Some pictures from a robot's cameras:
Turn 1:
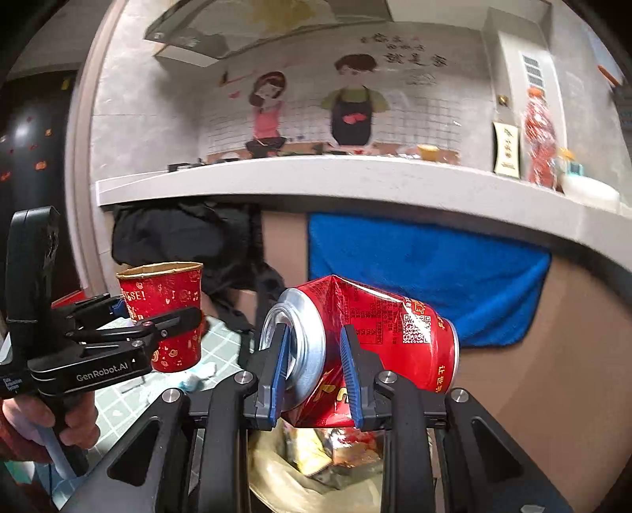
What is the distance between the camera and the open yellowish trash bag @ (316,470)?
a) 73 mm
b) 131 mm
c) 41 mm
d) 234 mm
d)

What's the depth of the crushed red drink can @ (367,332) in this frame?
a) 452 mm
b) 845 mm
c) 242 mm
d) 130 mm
d)

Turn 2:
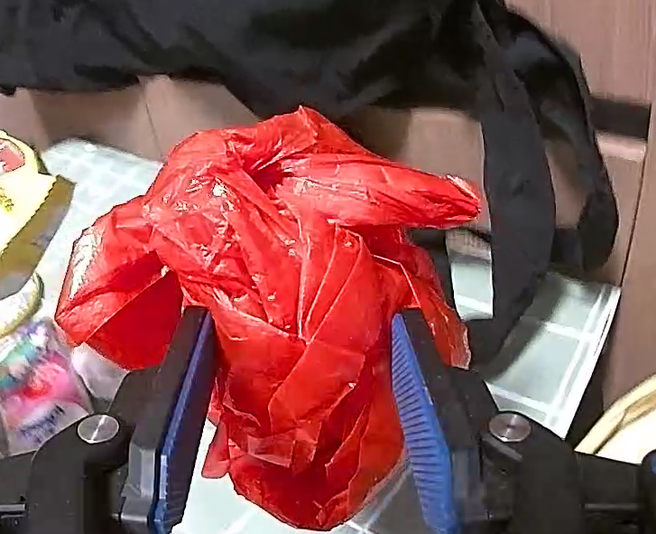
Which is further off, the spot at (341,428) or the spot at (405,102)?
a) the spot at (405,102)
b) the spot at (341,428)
a)

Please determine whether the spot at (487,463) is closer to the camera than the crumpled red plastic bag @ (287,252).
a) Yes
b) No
a)

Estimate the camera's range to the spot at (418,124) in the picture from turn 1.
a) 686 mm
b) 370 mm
a)

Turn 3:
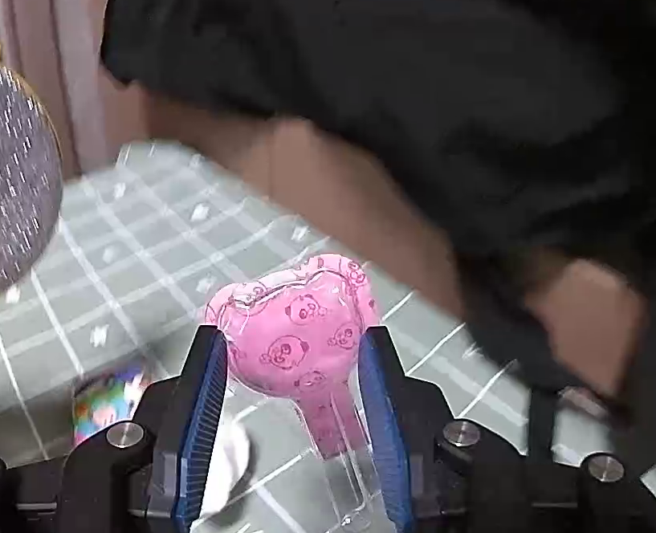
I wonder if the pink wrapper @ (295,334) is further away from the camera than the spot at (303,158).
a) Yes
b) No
b)

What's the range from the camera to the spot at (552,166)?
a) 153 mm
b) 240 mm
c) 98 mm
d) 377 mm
b)

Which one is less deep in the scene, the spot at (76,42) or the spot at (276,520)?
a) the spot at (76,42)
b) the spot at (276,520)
b)

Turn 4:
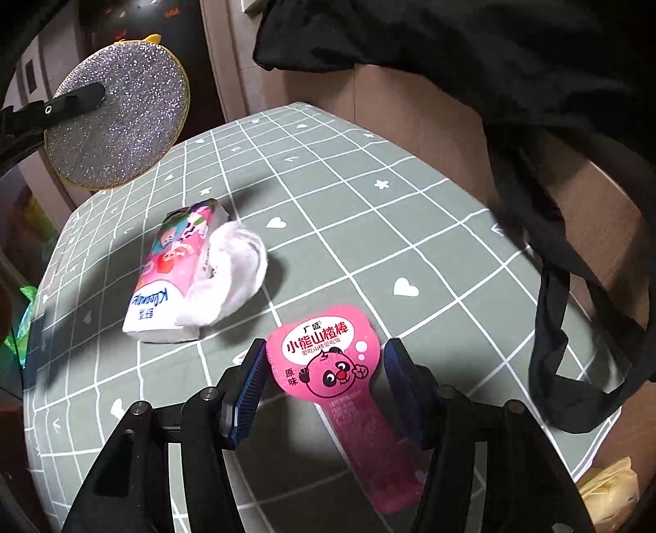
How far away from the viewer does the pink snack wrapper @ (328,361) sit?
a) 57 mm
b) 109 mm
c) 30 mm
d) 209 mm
b)

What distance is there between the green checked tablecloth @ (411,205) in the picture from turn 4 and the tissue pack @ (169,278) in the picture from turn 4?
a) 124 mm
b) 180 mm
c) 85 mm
b)

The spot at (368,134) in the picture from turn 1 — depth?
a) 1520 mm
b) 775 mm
b)

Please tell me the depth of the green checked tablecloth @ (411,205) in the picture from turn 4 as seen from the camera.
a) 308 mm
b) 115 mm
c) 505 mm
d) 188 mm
d)

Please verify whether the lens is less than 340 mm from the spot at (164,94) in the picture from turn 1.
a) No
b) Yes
a)

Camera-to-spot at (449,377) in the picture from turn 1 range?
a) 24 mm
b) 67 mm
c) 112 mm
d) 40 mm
c)

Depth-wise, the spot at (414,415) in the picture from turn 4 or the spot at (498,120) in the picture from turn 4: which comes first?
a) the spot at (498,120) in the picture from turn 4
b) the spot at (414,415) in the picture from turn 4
b)

